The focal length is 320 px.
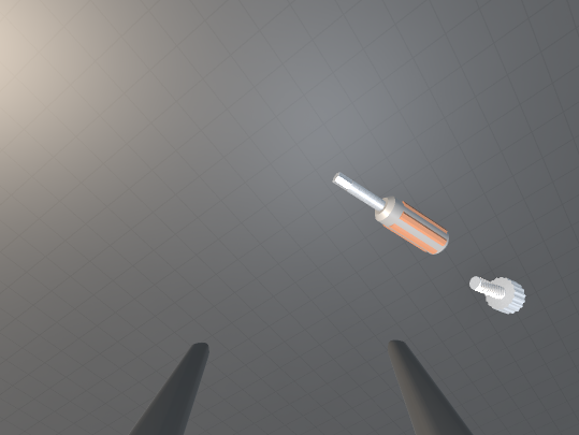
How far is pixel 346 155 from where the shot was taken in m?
0.19

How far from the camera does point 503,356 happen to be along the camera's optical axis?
0.27 m

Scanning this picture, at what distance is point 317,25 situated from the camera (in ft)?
0.54

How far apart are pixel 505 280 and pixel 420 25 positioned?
181mm

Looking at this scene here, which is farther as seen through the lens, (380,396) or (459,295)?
(380,396)

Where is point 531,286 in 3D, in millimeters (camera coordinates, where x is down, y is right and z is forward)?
(52, 185, 237)

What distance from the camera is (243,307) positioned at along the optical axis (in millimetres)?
240

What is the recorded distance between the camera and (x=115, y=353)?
0.26 m

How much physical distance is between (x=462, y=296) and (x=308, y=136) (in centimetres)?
17.1

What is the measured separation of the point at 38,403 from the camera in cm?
27.8

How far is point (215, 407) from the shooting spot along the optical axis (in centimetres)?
28.5

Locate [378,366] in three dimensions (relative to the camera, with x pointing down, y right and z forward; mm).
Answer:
(126, 76, 268)

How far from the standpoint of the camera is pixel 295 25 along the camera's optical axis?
0.538 feet

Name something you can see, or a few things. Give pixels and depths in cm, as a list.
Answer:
- bolt [501,293]: 21.9 cm
- screwdriver [400,217]: 19.0 cm

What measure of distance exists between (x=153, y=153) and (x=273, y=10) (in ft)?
0.35

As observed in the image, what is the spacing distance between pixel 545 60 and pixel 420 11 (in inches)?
3.12

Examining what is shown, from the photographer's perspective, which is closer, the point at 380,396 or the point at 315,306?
the point at 315,306
